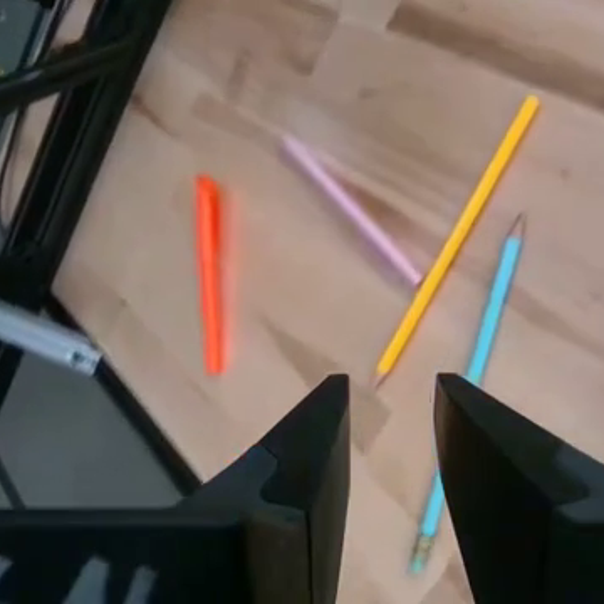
Operator: Rotate the picture 90 degrees clockwise: which edge, bottom or top, is the yellow pencil near <428, 287> now closer to?
Robot: bottom
Operator: Assuming grippers parked at each side edge of the image and the closer one picks things up, will the left gripper pick up the yellow pencil near <428, 287>?
Robot: no
Operator: If the gripper's lateral error is its position minus the orange pencil near <208, 212>'s, with leftward positive in the camera view, is that error positive or negative?
Robot: negative
Operator: Between the orange pencil near <208, 212> and the image centre, which has the smaller pixel x-coordinate, the centre or the object?
Robot: the object
